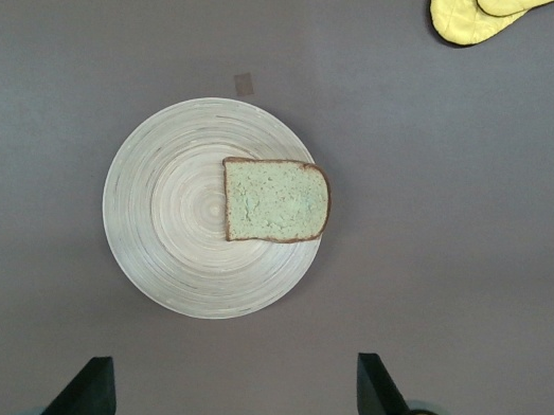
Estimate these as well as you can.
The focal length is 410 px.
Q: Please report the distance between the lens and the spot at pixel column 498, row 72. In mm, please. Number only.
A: 573
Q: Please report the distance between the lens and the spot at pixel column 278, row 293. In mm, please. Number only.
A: 570
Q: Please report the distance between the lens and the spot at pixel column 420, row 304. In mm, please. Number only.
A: 613
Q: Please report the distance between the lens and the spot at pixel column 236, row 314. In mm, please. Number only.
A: 570
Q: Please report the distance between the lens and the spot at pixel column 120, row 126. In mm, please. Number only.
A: 573
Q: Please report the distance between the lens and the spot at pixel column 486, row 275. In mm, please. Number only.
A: 608
